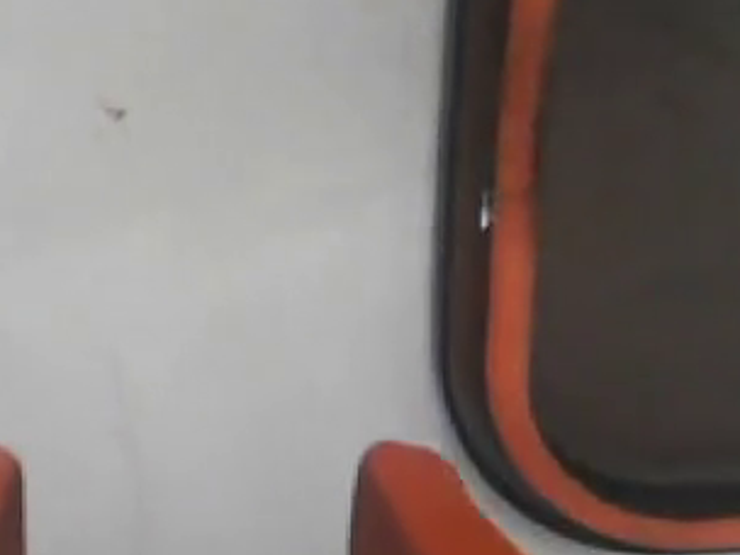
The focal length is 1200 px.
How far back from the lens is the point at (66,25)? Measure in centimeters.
16.9 cm.

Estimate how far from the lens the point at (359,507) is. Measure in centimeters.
11.8 cm.

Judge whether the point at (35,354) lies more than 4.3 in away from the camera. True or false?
True.

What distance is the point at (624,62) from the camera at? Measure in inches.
7.3 in.

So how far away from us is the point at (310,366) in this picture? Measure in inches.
7.8 in.

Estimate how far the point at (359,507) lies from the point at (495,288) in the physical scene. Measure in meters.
0.077 m.

